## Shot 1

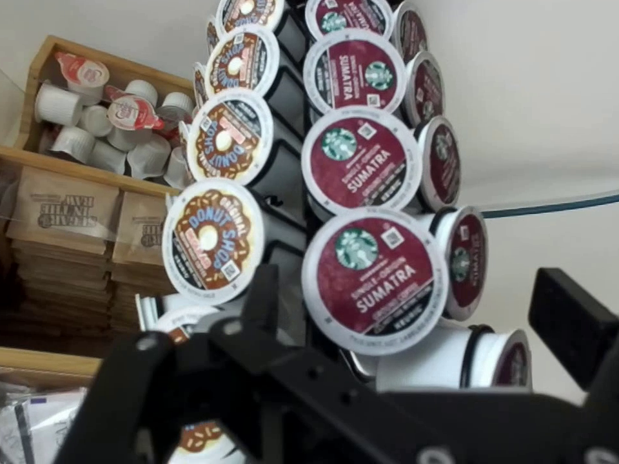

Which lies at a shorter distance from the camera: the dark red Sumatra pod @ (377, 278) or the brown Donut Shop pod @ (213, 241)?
The dark red Sumatra pod.
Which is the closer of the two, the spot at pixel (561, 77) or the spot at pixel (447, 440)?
The spot at pixel (447, 440).
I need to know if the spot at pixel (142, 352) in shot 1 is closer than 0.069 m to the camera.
Nope.
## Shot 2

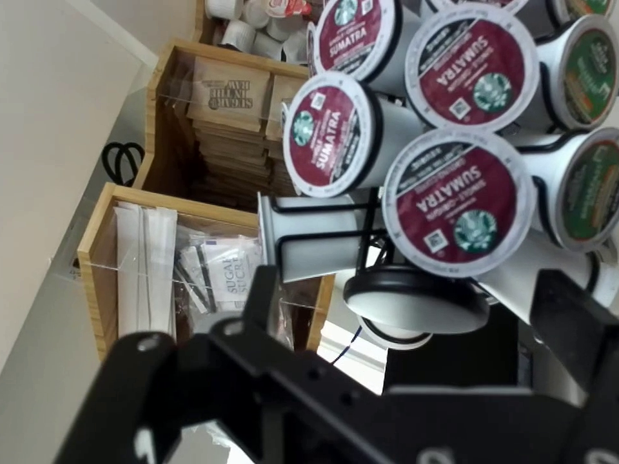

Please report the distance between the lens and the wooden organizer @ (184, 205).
0.332 m.
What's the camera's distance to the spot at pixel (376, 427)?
0.075 m.
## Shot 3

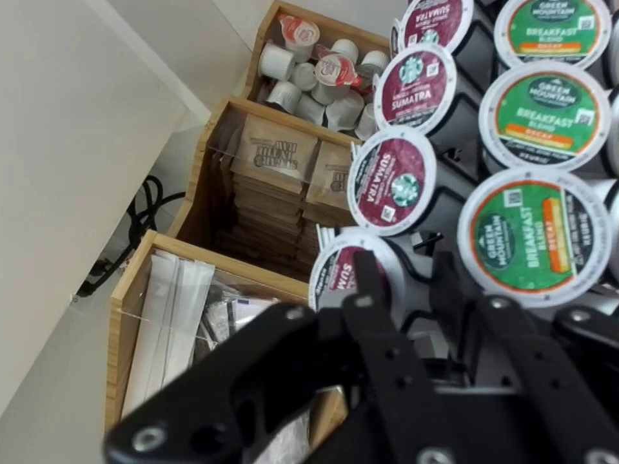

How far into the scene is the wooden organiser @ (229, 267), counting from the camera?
0.329 m.
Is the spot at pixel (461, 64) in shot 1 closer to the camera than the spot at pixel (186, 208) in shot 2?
Nope.
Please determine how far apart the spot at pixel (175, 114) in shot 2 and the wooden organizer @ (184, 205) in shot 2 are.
0.100 m.
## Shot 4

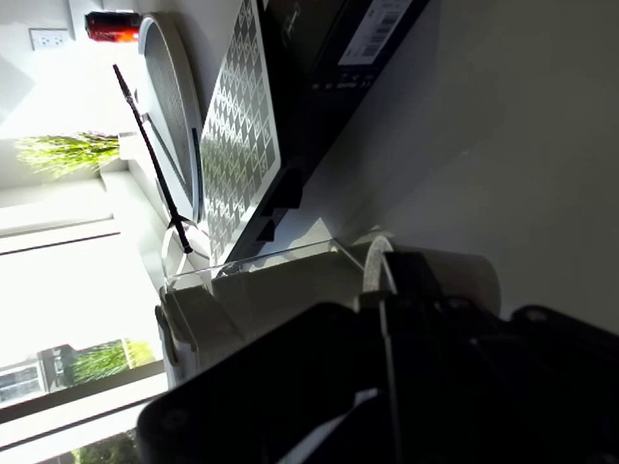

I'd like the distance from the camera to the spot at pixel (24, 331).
1.493 m.
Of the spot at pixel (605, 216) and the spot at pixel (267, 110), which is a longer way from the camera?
The spot at pixel (267, 110).
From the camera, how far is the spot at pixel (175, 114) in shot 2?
0.391 m.
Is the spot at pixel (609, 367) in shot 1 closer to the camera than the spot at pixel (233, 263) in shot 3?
Yep.
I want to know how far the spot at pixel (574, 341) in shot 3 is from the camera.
0.114 m.
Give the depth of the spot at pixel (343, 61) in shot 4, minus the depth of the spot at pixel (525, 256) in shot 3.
0.199 m.
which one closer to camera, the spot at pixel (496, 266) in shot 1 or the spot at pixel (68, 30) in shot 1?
The spot at pixel (68, 30) in shot 1.
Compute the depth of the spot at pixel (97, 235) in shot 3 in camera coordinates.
0.396 m.
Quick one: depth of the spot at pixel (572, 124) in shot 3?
0.163 m.
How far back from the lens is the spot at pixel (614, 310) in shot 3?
0.150 m.
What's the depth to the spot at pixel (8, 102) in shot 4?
1.830 m.
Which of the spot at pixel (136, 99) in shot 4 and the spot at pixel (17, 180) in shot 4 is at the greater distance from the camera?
The spot at pixel (17, 180) in shot 4.
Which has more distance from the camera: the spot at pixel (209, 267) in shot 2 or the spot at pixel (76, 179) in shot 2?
The spot at pixel (76, 179) in shot 2.
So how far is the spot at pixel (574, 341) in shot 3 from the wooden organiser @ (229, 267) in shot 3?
0.246 m.
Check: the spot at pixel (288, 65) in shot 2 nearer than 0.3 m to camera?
Nope.
